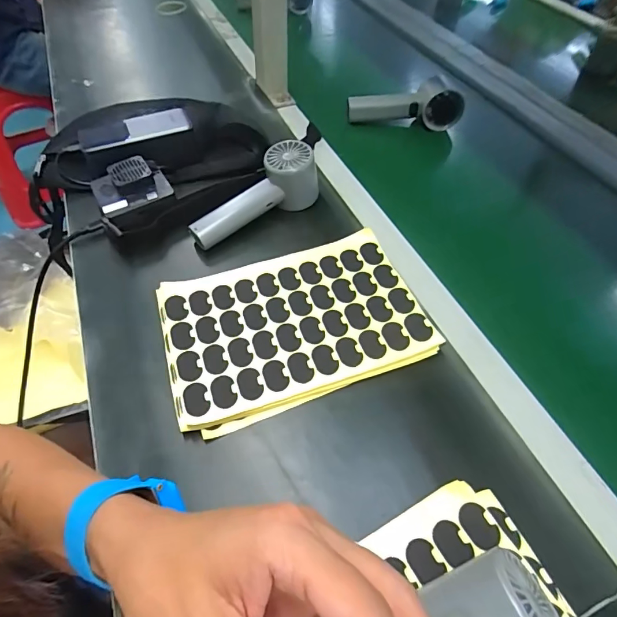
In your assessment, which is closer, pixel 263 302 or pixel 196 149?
pixel 263 302

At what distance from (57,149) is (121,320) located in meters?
0.26

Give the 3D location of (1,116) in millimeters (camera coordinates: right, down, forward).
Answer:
(-968, -606, 1337)

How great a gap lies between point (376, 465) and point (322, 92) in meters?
1.03

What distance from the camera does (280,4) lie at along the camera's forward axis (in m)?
0.62

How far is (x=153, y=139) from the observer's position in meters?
0.51

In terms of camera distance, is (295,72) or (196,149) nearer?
(196,149)

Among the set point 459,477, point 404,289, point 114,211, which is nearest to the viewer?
point 459,477

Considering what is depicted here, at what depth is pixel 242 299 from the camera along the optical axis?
40.7 cm

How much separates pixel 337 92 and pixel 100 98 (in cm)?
60.1

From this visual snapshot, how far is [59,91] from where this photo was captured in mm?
698

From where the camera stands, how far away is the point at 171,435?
334mm

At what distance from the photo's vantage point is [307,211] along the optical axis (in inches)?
19.35

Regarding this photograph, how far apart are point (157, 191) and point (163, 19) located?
2.272 feet

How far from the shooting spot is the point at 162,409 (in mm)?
348

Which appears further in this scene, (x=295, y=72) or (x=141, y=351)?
(x=295, y=72)

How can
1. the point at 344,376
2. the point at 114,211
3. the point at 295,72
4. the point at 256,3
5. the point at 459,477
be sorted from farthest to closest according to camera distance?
the point at 295,72 > the point at 256,3 > the point at 114,211 > the point at 344,376 > the point at 459,477

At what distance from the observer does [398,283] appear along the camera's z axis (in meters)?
0.41

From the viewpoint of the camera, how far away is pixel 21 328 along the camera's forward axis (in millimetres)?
783

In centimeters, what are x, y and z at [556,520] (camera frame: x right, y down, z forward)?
(16.6, 14.1, 28.3)

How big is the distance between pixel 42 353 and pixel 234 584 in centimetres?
74.5

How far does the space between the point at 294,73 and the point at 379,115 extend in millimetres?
506

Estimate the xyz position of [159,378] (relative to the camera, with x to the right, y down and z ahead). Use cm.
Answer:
(-12.9, 6.1, 36.7)
